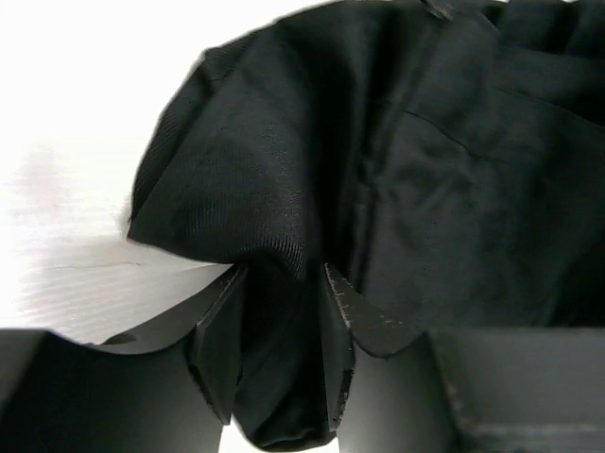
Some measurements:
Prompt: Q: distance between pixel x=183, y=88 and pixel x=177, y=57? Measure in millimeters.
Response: Roughly 11 mm.

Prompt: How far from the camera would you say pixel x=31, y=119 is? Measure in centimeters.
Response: Roughly 10.6 cm.

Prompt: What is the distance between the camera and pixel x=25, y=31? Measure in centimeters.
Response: Roughly 10.0 cm.

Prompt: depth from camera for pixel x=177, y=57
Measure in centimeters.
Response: Roughly 12.2 cm.

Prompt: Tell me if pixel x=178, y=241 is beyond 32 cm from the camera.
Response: No.

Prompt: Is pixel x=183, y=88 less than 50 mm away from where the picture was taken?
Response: No.

